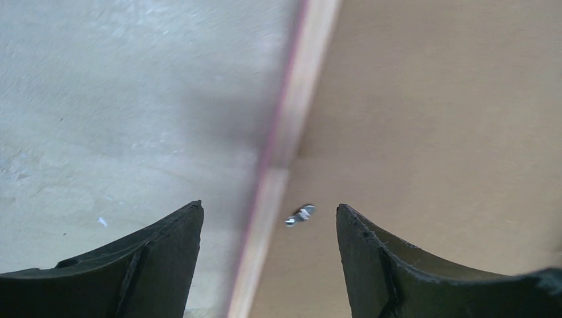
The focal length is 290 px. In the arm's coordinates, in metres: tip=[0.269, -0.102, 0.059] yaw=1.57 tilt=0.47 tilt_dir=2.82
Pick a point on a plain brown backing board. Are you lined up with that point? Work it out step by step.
Plain brown backing board: at (432, 145)
Going straight down, the gripper lands at: (261, 170)
Gap right in the picture ≈ 0.123 m
Gap up in the picture ≈ 0.013 m
Picture right, in the arm's axes = (cos(yaw), sin(yaw)) = (cos(1.57), sin(1.57)) = (0.001, 1.000)
Picture up, in the arm's axes = (-sin(yaw), cos(yaw)) = (-1.000, 0.001)
Move = gap right × picture right + gap up × picture up = 0.123 × (0.001, 1.000) + 0.013 × (-1.000, 0.001) = (-0.013, 0.123) m
Goal = tip + move = (0.269, -0.102) + (-0.013, 0.123) = (0.256, 0.021) m
Length of the move = √((-0.013)² + 0.123²) = 0.124 m
Lined up (within 0.02 m)? 0.124 ≥ 0.02, so no
